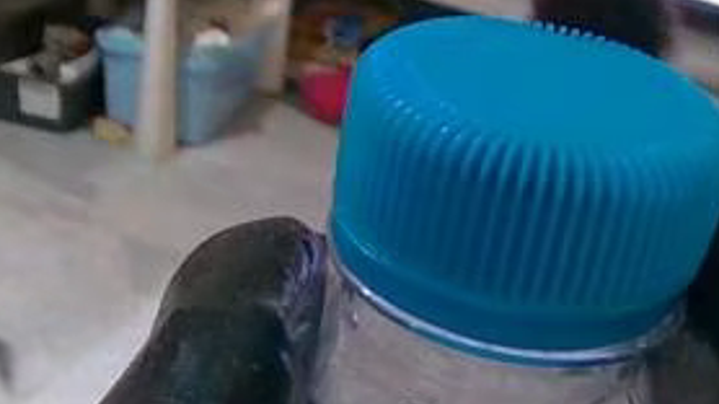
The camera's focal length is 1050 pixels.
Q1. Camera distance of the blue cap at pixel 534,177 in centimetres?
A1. Approximately 6.7 centimeters.

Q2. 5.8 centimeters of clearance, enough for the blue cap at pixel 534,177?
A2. yep

